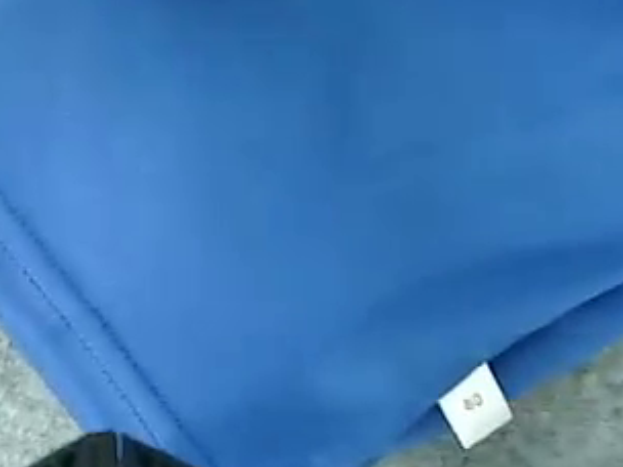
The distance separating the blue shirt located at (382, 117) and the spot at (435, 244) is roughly 33 mm.
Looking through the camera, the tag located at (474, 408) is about 234 mm away.
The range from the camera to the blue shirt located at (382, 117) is 222 mm.
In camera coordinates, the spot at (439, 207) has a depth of 226 mm.
